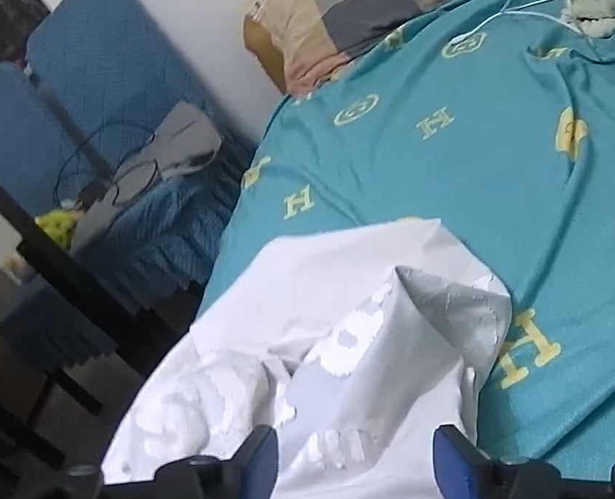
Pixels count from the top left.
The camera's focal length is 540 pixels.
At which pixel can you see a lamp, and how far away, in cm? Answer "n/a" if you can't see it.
n/a
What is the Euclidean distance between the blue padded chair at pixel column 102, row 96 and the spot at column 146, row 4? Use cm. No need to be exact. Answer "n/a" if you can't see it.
They're about 27 cm apart.
